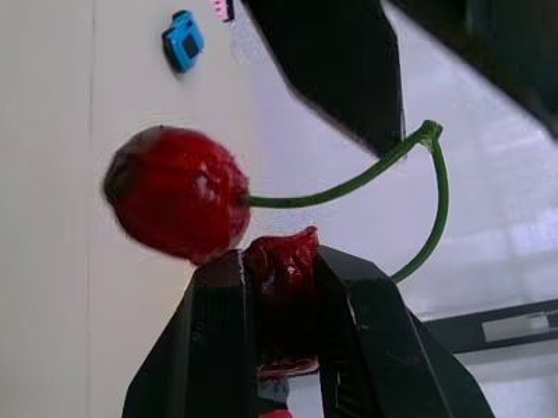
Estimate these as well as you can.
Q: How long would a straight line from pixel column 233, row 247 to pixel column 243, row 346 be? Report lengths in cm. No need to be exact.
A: About 5 centimetres, straight-line.
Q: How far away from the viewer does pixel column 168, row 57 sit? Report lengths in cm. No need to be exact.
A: I'd estimate 55 centimetres.
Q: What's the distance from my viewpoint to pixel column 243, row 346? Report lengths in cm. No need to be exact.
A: Around 7 centimetres.
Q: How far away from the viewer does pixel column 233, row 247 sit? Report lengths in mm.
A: Pixel column 233, row 247 sits about 112 millimetres away.
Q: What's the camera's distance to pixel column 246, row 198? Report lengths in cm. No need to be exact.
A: 11 centimetres.
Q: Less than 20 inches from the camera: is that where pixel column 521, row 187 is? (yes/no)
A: No
